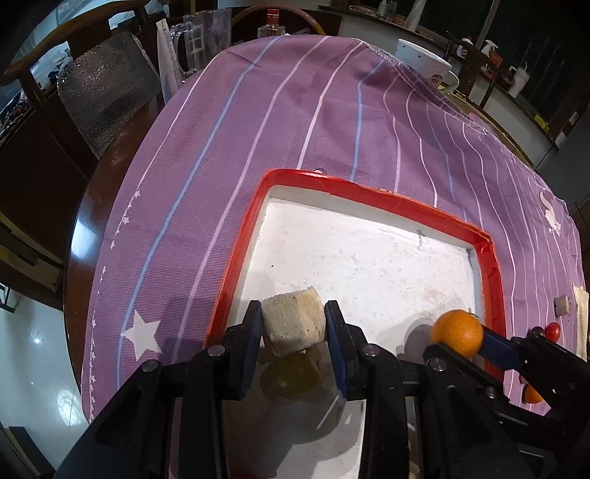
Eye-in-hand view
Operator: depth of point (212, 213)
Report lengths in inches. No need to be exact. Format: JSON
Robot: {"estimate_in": 6}
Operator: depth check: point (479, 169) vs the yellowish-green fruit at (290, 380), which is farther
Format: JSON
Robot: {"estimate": "point (479, 169)"}
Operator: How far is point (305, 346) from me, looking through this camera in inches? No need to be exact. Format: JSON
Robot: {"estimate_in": 4}
